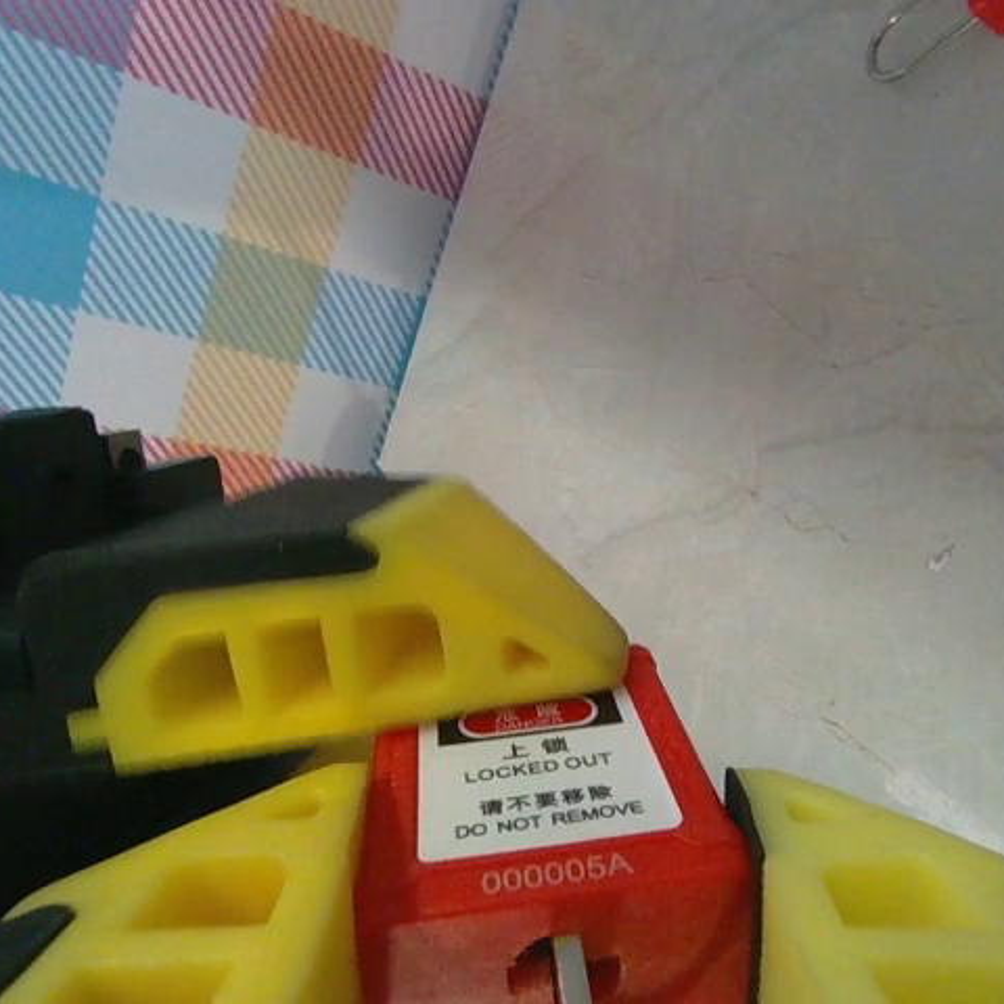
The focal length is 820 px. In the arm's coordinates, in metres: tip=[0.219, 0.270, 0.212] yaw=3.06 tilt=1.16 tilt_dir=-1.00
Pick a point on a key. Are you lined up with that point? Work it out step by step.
Key: pixel (561, 969)
Where the gripper would land if it went straight down: (553, 814)
Offset right in the image ≈ 0.014 m
Offset up in the image ≈ -0.013 m
Image right, in the arm's axes = (cos(yaw), sin(yaw)) = (cos(3.06), sin(3.06)) = (-0.997, 0.082)
Image up, in the arm's axes = (-sin(yaw), cos(yaw)) = (-0.082, -0.997)
Move = offset right × image right + offset up × image up = 0.014 × (-0.997, 0.082) + (-0.013) × (-0.082, -0.997) = (-0.013, 0.014) m
Target = tip + move = (0.219, 0.270) + (-0.013, 0.014) = (0.206, 0.284) m
Length of the move = √((-0.013)² + 0.014²) = 0.019 m
Lined up (within 0.02 m)? 0.019 < 0.02, so yes
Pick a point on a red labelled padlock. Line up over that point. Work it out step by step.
Red labelled padlock: pixel (551, 806)
Where the gripper would land if it went straight down: (553, 814)
Offset right in the image ≈ 0.010 m
Offset up in the image ≈ 0.002 m
Image right, in the arm's axes = (cos(yaw), sin(yaw)) = (cos(3.06), sin(3.06)) = (-0.997, 0.082)
Image up, in the arm's axes = (-sin(yaw), cos(yaw)) = (-0.082, -0.997)
Move = offset right × image right + offset up × image up = 0.010 × (-0.997, 0.082) + 0.002 × (-0.082, -0.997) = (-0.010, -0.001) m
Target = tip + move = (0.219, 0.270) + (-0.010, -0.001) = (0.209, 0.269) m
Length of the move = √((-0.010)² + (-0.001)²) = 0.010 m
Already lined up (within 0.02 m)? 0.010 < 0.02, so yes
